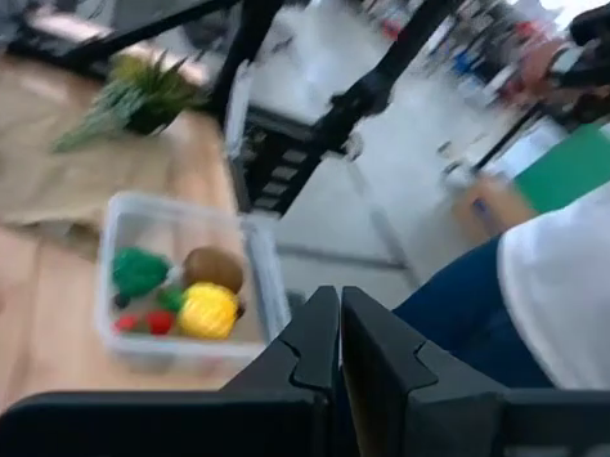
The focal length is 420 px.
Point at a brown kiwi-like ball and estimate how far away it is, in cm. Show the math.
Location: (211, 265)
Endpoints: (183, 263), (243, 273)
Size in the image = √((243 - 183)² + (273 - 263)²) = 61 px
Physical size ≈ 6.2 cm
Depth = focal length × physical size / size in the image = 420 × 6.2 / 61 = 42.7 cm
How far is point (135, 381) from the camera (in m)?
0.36
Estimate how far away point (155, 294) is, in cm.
41.9
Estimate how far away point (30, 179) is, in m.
0.44
